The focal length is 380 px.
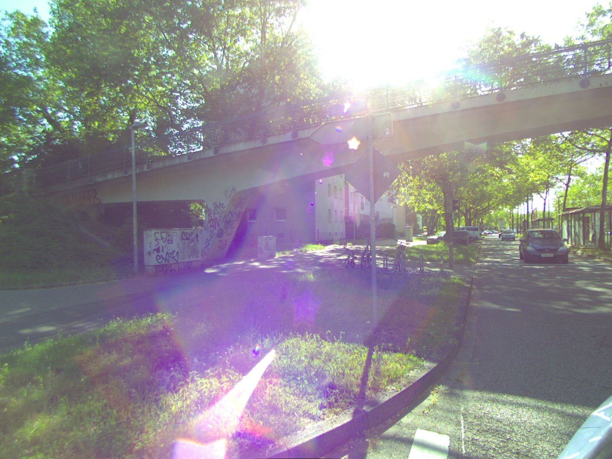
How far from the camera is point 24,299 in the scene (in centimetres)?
816

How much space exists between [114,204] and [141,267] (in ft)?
28.6

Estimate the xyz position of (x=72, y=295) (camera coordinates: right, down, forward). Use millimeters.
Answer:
(-5410, 1461, 8705)

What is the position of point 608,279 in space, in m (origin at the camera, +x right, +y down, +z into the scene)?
(8.92, 1.42, 11.36)

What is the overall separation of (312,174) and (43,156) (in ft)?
63.1

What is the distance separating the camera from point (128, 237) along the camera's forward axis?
1564cm

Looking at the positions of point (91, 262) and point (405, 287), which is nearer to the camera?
point (405, 287)

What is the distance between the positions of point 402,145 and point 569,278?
21.8ft

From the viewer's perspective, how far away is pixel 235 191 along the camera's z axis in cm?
1596

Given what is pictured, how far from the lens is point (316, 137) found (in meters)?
5.76

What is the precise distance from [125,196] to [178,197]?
3.09m

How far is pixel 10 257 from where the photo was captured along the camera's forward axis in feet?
39.0

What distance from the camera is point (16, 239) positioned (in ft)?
41.2

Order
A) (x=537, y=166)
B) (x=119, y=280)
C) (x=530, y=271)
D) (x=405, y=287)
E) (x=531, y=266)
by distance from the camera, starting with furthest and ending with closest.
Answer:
(x=537, y=166) > (x=531, y=266) > (x=530, y=271) > (x=119, y=280) > (x=405, y=287)

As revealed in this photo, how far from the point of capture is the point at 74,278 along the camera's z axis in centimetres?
1036

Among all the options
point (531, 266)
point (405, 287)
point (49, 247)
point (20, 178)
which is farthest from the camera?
point (20, 178)

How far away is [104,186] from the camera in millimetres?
18286

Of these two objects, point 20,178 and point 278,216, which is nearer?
point 20,178

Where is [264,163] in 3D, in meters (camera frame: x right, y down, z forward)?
(-1.72, -2.60, 15.48)

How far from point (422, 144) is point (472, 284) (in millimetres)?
5440

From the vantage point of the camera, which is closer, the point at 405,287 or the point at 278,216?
the point at 405,287

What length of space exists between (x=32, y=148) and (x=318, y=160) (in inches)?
846

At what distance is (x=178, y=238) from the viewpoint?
41.6ft
